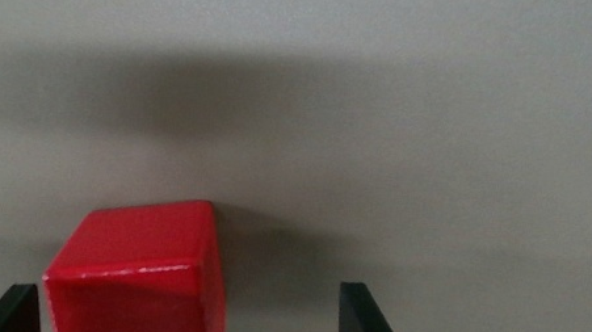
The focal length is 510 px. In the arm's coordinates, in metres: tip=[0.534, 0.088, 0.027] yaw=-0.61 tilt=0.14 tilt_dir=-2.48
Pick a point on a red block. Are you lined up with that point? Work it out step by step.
Red block: pixel (141, 314)
Spot straight below the gripper: (190, 295)
Gap right in the picture ≈ -0.012 m
Gap up in the picture ≈ 0.004 m
Picture right, in the arm's axes = (cos(yaw), sin(yaw)) = (cos(-0.61), sin(-0.61)) = (0.820, -0.573)
Picture up, in the arm's axes = (-sin(yaw), cos(yaw)) = (0.573, 0.820)
Move = gap right × picture right + gap up × picture up = -0.012 × (0.820, -0.573) + 0.004 × (0.573, 0.820) = (-0.008, 0.010) m
New position = tip + move = (0.534, 0.088) + (-0.008, 0.010) = (0.526, 0.098) m
Distance to move = √((-0.008)² + 0.010²) = 0.013 m
Lined up (within 0.02 m)? 0.013 < 0.02, so yes
